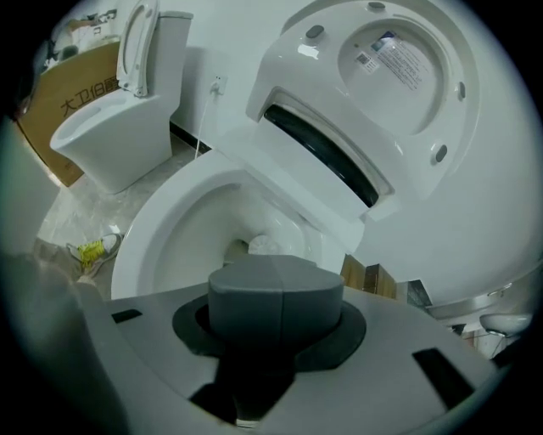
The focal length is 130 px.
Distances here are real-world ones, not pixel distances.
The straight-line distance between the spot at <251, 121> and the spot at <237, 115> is 12.3 inches.
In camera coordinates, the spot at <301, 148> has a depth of 8.8 inches.
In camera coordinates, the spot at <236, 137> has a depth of 9.9 inches.
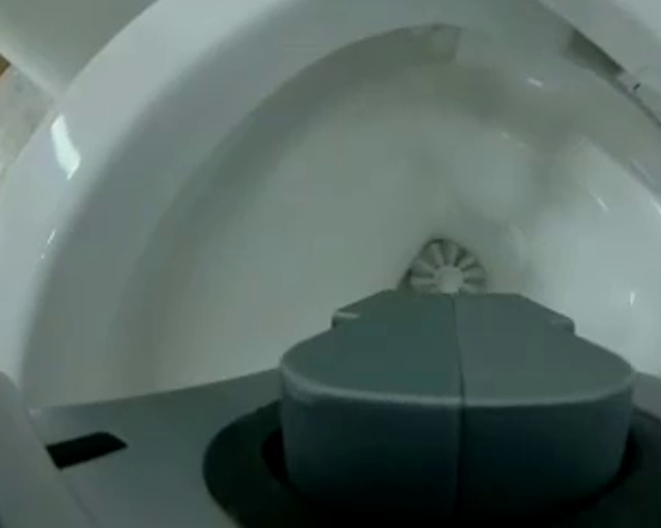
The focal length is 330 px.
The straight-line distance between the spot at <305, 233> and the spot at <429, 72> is 5.9 inches.
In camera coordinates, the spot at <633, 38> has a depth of 3.0 inches.
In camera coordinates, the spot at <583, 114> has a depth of 6.8 inches.
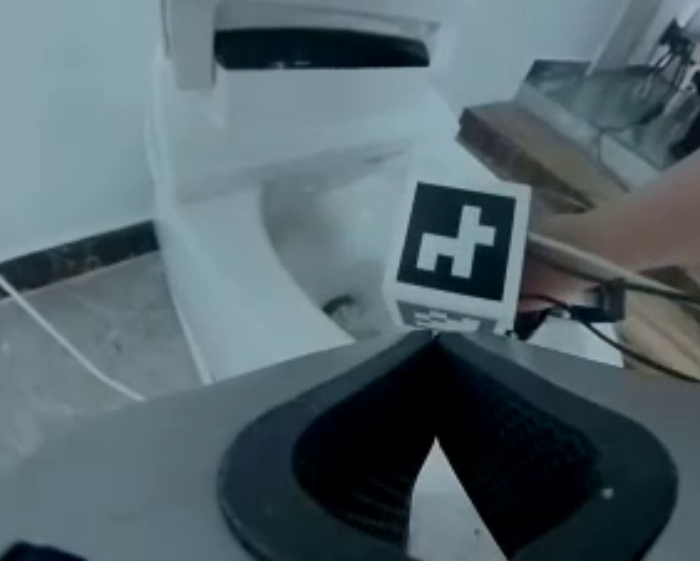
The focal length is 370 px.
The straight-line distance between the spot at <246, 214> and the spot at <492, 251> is 9.4 inches.
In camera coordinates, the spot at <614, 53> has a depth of 67.4 inches.
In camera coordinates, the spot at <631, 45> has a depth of 74.0 inches.
